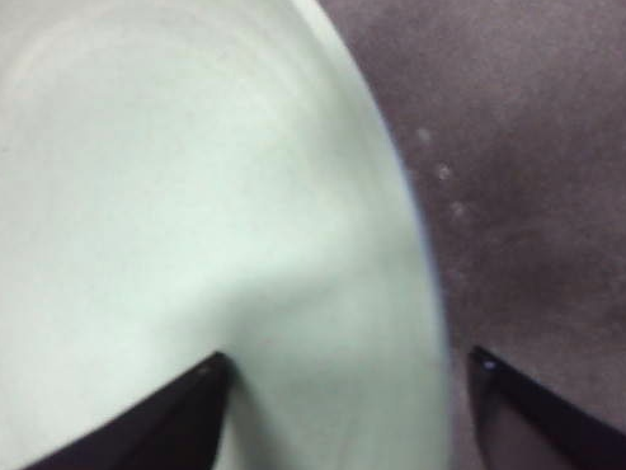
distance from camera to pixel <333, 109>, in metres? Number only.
0.096

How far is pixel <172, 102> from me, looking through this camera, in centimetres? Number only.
13.5

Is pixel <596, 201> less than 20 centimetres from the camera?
nope

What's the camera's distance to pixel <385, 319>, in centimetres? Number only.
10.0

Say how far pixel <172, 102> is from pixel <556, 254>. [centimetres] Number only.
21.1

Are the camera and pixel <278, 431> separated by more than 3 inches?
yep

